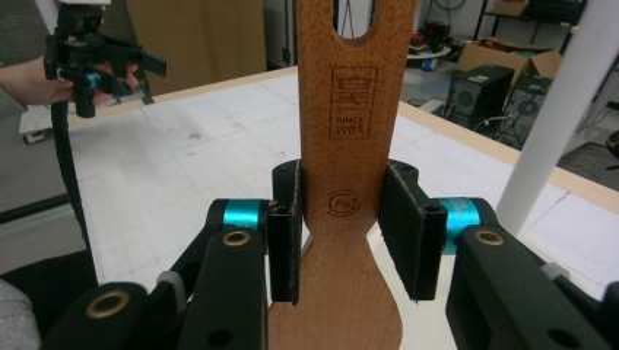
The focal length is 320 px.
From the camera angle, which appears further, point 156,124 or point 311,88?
point 156,124

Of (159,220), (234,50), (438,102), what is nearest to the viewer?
(159,220)

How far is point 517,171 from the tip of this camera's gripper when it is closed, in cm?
14.6

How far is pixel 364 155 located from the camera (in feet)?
0.29

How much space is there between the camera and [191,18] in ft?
5.86

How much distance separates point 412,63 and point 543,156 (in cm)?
307.7

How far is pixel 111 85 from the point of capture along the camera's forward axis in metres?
0.37

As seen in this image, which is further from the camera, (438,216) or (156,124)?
(156,124)

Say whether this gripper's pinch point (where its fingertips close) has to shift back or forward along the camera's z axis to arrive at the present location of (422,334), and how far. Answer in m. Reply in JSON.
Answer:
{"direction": "forward", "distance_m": 0.122}

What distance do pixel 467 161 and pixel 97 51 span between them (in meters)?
0.53

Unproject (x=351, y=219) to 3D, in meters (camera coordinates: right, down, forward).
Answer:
(0.013, 0.014, 0.098)

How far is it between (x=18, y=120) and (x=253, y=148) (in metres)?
2.44

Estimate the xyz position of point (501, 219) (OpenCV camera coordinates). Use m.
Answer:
(0.129, 0.030, 0.213)

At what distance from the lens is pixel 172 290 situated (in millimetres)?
61

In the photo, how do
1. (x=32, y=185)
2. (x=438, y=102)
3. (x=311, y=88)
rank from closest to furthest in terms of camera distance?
(x=311, y=88) → (x=32, y=185) → (x=438, y=102)

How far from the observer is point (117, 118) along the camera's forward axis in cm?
57.9

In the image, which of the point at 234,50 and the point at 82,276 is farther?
the point at 234,50

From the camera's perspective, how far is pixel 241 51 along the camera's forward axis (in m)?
2.02

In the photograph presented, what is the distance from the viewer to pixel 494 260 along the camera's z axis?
0.06m

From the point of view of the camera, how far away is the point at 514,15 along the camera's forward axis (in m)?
2.67

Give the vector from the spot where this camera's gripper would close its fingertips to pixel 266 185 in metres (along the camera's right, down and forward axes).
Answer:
(-0.064, 0.008, 0.296)

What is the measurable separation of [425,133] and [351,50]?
1.595ft

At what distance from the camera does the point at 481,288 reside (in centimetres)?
5.6

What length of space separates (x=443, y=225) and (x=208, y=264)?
50mm

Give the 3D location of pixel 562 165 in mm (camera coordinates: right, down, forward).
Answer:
(1332, -47, 1654)

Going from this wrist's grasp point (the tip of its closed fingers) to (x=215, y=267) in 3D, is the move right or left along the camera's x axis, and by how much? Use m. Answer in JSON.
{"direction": "left", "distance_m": 0.026}
